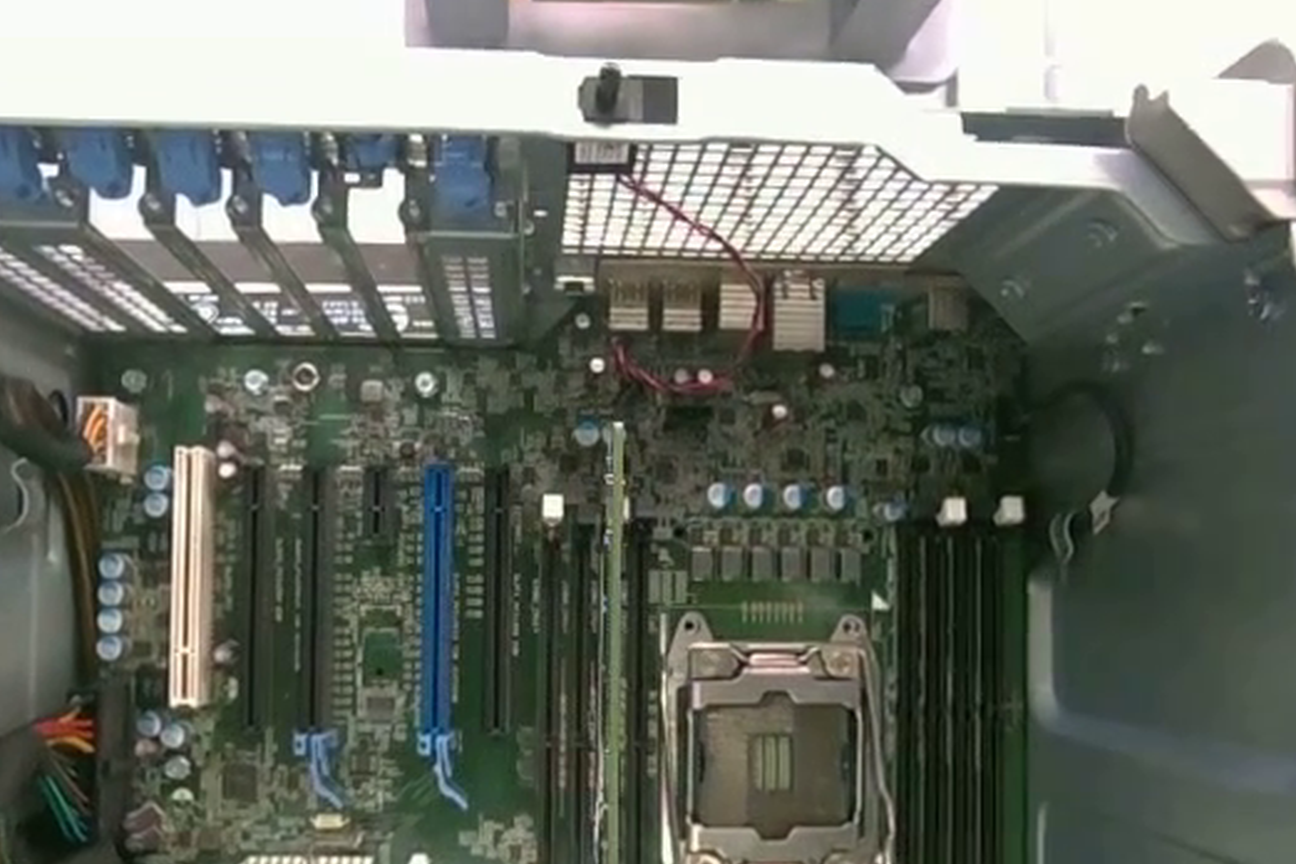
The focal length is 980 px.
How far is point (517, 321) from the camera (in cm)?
31.0
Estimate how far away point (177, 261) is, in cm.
25.7
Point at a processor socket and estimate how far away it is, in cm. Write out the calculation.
Location: (775, 790)
Endpoints: (664, 763), (882, 763)
Size in pixels = 882 − 664 = 218 px
Actual size ≈ 7.7 cm
Depth = focal length × actual size / size in pixels = 980 × 7.7 / 218 = 34.6 cm
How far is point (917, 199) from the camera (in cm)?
26.1
